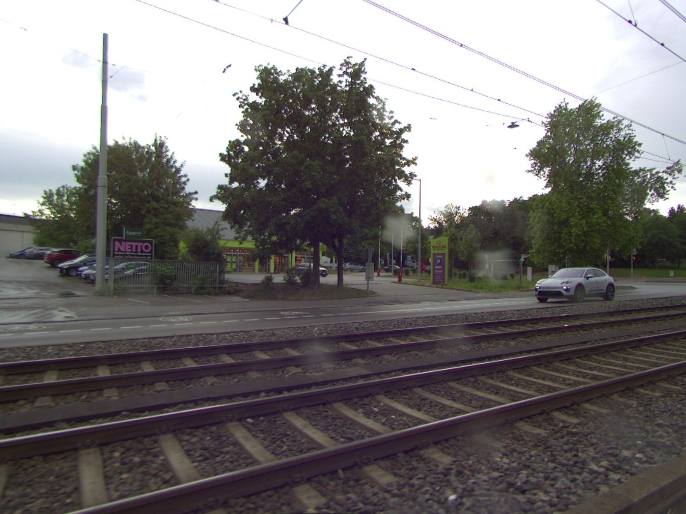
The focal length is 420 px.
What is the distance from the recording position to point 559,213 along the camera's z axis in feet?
124

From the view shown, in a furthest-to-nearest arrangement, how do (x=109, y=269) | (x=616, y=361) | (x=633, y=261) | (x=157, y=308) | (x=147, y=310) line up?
(x=633, y=261) > (x=109, y=269) > (x=157, y=308) > (x=147, y=310) > (x=616, y=361)

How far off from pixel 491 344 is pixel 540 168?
41241 millimetres

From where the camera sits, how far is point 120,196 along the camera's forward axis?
36255 mm

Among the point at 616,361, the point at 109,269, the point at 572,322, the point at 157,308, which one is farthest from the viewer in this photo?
the point at 109,269

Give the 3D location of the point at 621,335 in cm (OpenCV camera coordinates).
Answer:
(657, 179, 1031)

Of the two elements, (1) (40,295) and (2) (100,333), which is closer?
(2) (100,333)

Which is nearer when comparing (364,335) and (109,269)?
(364,335)

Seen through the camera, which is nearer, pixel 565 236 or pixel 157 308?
pixel 157 308

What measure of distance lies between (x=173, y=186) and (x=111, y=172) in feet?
21.3

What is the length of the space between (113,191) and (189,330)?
30483 mm

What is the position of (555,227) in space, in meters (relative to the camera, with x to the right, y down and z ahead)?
(19.28, -2.56, 39.40)

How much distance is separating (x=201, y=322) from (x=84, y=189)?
33566 millimetres

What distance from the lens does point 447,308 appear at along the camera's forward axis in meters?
15.4

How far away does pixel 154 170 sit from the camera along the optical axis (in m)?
34.3

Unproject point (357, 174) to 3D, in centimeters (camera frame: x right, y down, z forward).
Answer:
(64, -372, 1981)

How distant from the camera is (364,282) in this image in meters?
29.3

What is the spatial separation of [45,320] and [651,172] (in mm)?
44586

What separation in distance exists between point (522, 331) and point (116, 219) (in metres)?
34.0

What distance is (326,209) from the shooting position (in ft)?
60.7

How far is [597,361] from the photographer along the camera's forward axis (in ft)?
24.9

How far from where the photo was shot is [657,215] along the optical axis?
75.3 metres

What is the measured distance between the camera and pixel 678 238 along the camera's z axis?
68.2 meters
